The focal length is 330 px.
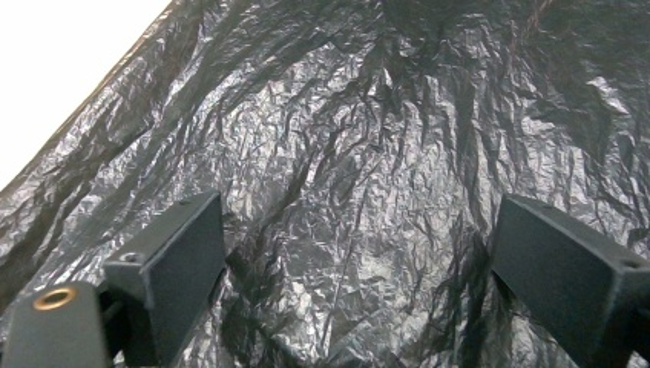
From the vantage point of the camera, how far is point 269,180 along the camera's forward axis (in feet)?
0.379

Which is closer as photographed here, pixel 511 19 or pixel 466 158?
pixel 466 158

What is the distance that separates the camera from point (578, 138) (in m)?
0.120

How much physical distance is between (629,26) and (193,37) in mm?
200

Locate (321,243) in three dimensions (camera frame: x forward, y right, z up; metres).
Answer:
(0.107, -0.001, -0.019)

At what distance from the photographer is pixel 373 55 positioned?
0.148 meters

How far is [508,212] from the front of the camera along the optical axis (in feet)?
0.270

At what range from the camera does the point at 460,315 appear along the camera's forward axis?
0.312 ft

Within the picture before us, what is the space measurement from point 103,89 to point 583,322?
0.539ft

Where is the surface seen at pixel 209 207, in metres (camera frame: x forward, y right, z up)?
(0.077, -0.027, -0.006)

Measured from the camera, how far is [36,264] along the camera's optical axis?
10.2cm

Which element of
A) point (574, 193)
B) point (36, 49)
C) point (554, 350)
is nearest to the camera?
point (554, 350)

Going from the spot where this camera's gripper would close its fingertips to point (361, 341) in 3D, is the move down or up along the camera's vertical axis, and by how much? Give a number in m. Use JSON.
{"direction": "down", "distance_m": 0.037}

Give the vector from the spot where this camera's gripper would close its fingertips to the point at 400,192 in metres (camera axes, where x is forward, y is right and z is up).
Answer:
(0.001, 0.017, 0.004)

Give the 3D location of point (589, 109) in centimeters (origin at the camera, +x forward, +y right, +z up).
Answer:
(12.8, 10.2, 2.9)

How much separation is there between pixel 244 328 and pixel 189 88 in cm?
9.8

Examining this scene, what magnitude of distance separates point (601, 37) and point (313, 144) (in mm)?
142

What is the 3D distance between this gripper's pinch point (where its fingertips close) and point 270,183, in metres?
0.028

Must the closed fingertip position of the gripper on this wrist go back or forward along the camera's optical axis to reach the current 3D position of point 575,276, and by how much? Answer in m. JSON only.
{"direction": "back", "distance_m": 0.048}

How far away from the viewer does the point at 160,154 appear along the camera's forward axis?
0.398ft

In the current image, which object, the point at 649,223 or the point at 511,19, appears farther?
the point at 511,19

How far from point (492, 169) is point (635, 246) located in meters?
0.043

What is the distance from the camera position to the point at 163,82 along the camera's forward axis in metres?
0.140

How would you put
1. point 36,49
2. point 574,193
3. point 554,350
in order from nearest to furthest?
1. point 554,350
2. point 574,193
3. point 36,49

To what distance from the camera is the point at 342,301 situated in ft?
0.318

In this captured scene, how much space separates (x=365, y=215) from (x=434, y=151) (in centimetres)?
3.6

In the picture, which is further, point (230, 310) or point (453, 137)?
point (453, 137)
